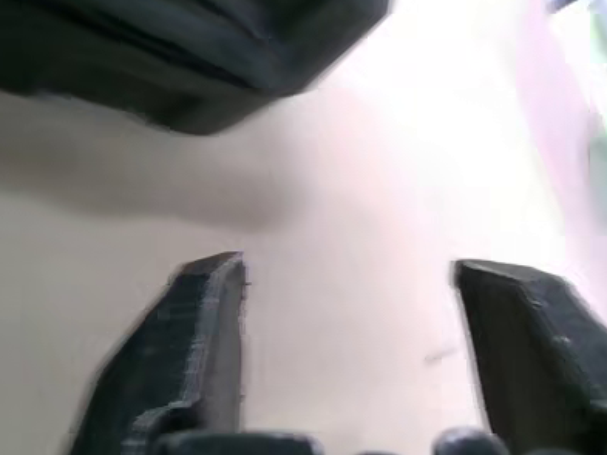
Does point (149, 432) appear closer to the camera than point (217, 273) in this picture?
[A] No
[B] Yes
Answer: B
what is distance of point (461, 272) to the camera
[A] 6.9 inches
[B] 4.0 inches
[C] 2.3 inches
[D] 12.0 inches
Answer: B
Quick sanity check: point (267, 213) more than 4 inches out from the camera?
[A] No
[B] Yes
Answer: B
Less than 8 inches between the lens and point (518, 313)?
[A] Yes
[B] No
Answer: A
